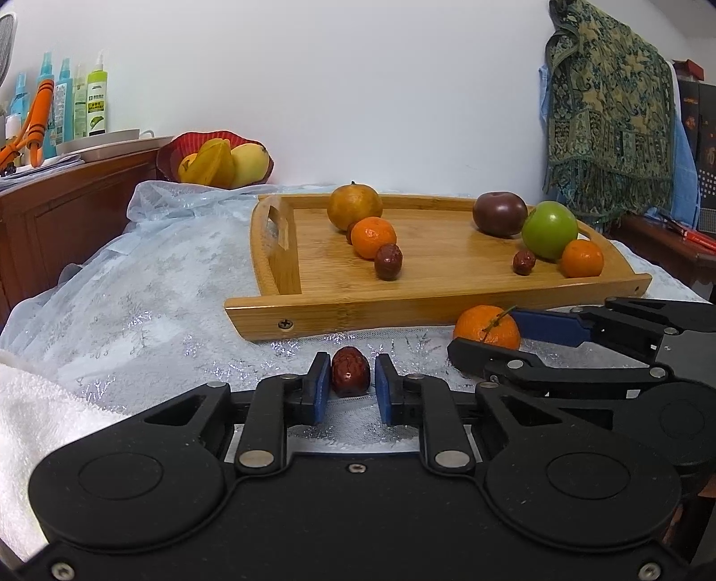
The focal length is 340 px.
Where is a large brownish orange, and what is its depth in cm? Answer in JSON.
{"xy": [351, 202], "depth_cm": 29.6}
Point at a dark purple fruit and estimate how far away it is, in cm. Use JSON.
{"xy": [498, 212], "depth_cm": 33.5}
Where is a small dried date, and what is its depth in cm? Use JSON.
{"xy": [349, 366], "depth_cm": 14.4}
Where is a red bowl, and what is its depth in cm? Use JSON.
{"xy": [170, 156], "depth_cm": 50.9}
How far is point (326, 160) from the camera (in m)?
0.71
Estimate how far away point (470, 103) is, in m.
0.69
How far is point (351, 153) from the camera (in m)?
0.71
